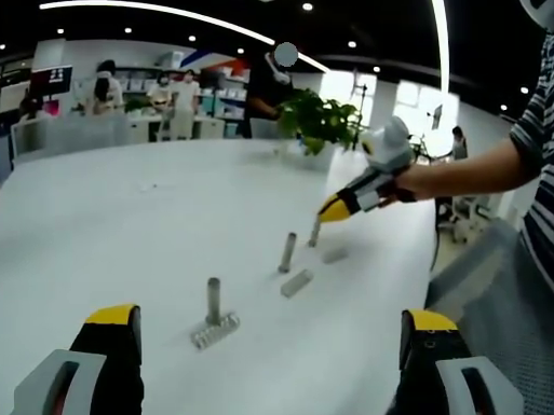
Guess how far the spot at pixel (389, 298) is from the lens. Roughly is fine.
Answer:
Around 28 cm.
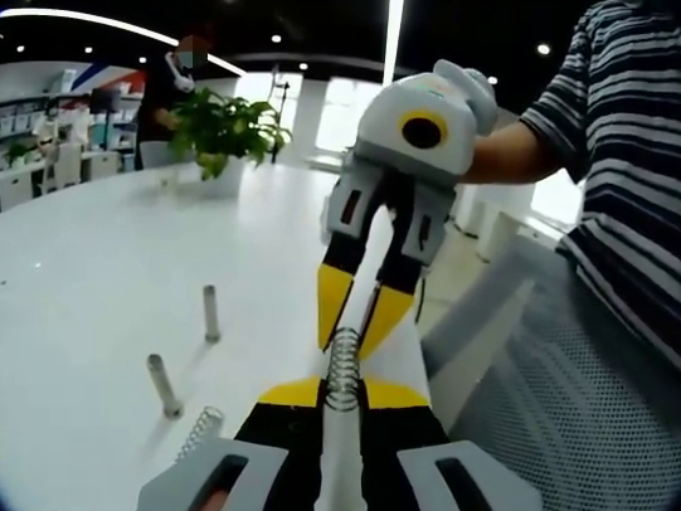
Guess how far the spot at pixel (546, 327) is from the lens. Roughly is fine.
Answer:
Around 18 cm.
